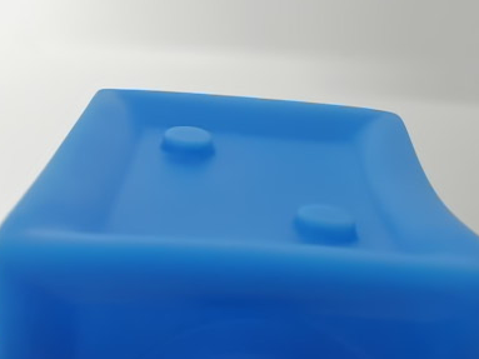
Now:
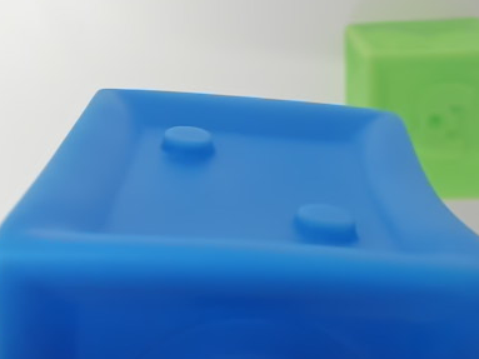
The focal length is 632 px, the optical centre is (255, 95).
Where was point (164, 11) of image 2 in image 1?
[441, 61]
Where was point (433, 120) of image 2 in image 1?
out of view
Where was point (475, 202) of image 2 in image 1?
out of view
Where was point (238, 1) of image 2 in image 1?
out of view
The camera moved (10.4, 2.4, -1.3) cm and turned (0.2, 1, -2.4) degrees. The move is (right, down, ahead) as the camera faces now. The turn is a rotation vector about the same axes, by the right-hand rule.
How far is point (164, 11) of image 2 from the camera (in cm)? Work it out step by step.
Same point in image 1: (441, 61)
Lens distortion: small
Without the rotation = (441, 61) rotated by (-0.2, -1, 2.4) degrees = (430, 71)
Shift in x = 430 - 164 = 266 px
Pixels from centre = 430 - 255 = 175 px
Depth = (focal length * move right - pixels from centre * move ahead) / shift = (632 * 10.4 - 175 * (-1.3)) / 266 = (6572.8 - (-227.5)) / 266 = 6800.3 / 266 = 25.6 cm
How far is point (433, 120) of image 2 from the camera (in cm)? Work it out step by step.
Same point in image 1: out of view, so can't triangulate
Depth ~ 21.6 cm
